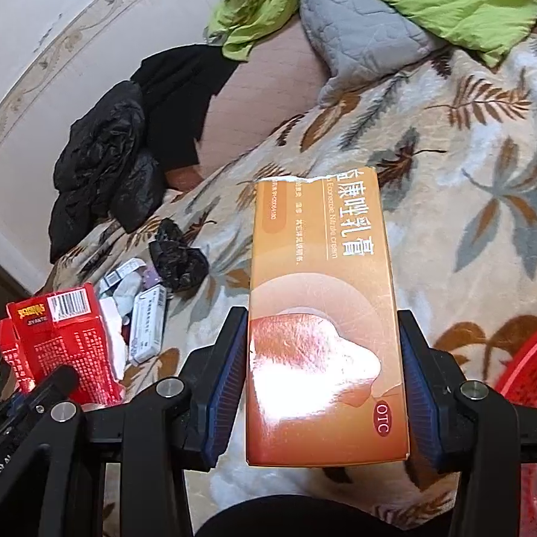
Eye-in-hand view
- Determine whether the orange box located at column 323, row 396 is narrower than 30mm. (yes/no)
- no
